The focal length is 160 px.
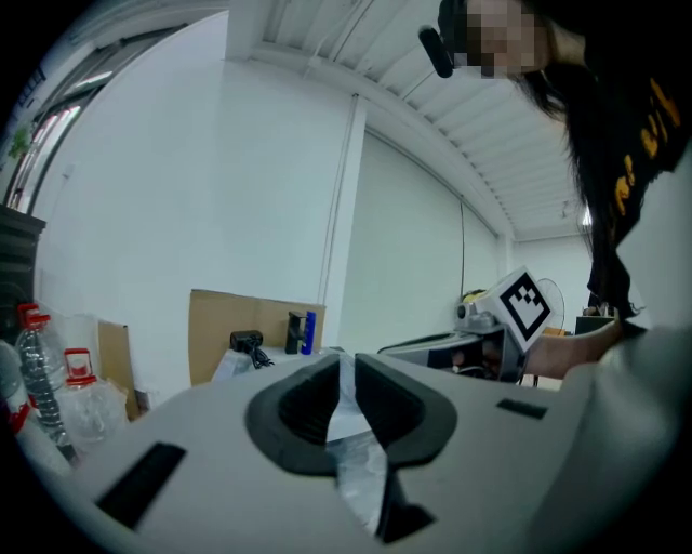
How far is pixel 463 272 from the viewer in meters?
1.829

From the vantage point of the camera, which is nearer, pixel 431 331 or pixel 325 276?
pixel 325 276

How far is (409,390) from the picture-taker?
0.064 m

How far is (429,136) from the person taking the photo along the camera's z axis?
1262 millimetres

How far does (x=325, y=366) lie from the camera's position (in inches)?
3.54

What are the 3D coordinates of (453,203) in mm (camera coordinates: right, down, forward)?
(1371, -935, 1797)

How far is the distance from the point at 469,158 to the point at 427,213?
114.5 centimetres

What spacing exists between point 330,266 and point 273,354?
0.467 m

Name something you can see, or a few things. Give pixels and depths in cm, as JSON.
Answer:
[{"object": "hair dryer", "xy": [249, 343], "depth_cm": 51.2}]

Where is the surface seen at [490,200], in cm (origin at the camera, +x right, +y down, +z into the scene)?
(231.3, -122.5, 200.6)

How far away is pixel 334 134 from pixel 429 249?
1.267 meters

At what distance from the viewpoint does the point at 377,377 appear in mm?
85

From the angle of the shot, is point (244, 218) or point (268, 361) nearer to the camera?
point (268, 361)

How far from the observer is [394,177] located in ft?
4.266

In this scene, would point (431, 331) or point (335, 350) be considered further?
point (431, 331)

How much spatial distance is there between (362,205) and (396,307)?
830 millimetres

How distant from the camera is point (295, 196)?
2.473ft

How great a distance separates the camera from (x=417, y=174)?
147.2 centimetres
